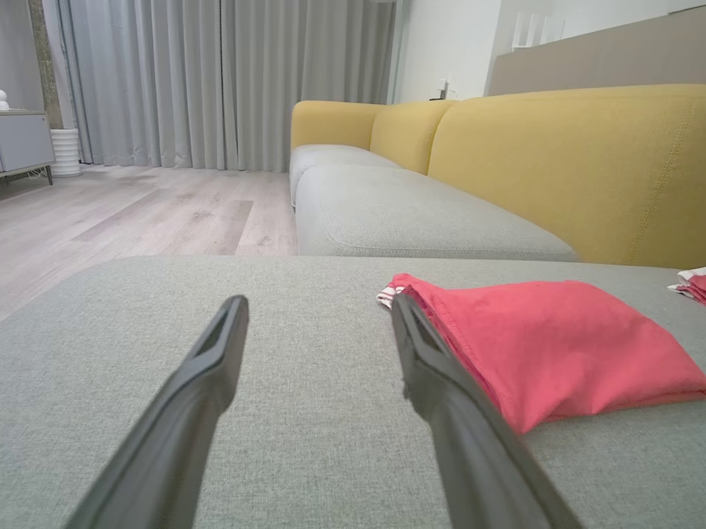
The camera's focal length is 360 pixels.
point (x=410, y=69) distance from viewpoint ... 118.8 in
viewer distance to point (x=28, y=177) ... 100.4 in
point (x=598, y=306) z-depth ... 12.1 in
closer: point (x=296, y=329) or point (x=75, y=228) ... point (x=296, y=329)
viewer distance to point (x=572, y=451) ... 8.9 in
